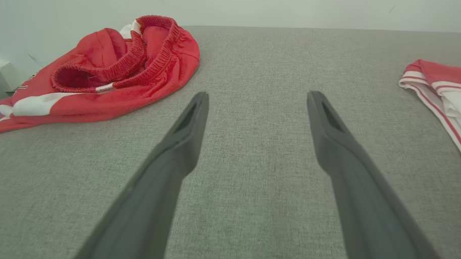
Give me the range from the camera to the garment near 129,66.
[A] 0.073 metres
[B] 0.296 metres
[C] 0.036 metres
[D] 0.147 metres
B
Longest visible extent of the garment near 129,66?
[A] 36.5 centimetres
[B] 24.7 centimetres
B
